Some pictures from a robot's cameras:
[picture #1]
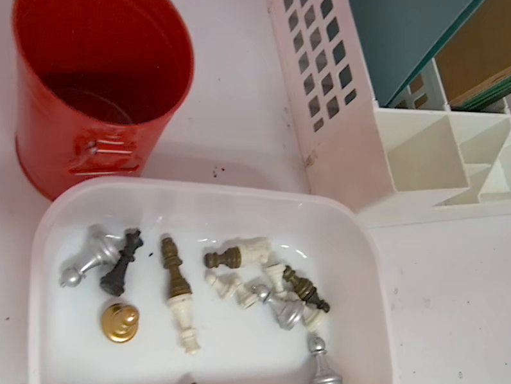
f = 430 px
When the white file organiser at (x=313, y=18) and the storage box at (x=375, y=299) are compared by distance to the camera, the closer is the storage box.
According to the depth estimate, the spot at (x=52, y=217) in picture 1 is 0.228 m from the camera.
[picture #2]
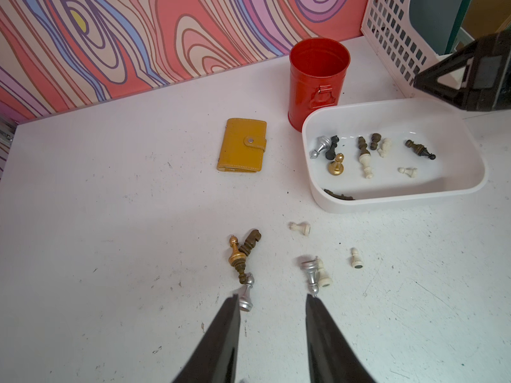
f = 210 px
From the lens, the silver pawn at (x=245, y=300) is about 0.280 m away.
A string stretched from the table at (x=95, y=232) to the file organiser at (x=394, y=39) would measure 0.669 m.
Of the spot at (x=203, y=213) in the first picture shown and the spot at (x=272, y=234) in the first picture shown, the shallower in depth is the spot at (x=203, y=213) in the first picture shown.
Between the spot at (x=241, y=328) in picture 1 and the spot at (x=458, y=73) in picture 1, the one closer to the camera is the spot at (x=241, y=328) in picture 1.
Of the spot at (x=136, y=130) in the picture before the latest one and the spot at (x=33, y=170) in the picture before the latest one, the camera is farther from the spot at (x=33, y=170) in the picture before the latest one.
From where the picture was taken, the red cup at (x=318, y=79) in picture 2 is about 0.307 m away.
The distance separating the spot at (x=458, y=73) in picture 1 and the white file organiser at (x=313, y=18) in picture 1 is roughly 0.136 m.
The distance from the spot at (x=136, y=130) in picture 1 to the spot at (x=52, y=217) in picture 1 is 0.066 m.
